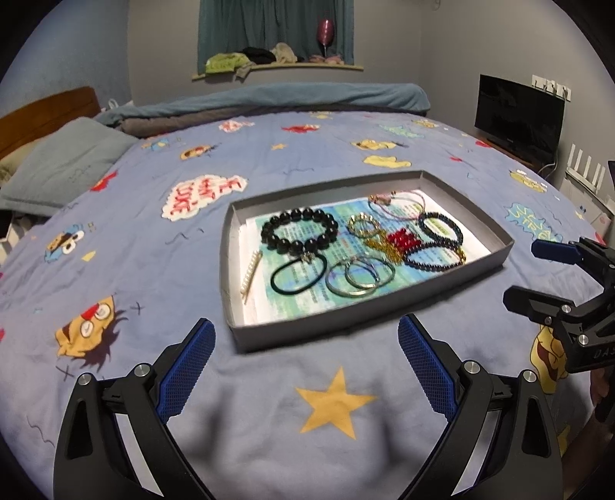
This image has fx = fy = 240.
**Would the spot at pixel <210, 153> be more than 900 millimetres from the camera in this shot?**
No.

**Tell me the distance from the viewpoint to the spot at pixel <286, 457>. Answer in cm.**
It's 10.8 centimetres away.

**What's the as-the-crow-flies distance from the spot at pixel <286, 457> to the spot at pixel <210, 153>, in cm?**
Around 64.1 centimetres.

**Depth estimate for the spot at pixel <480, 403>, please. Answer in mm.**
The spot at pixel <480, 403> sits about 43 millimetres away.

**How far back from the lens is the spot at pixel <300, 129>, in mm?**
Its depth is about 691 millimetres.

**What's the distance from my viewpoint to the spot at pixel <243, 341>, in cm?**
Its depth is about 15.6 centimetres.

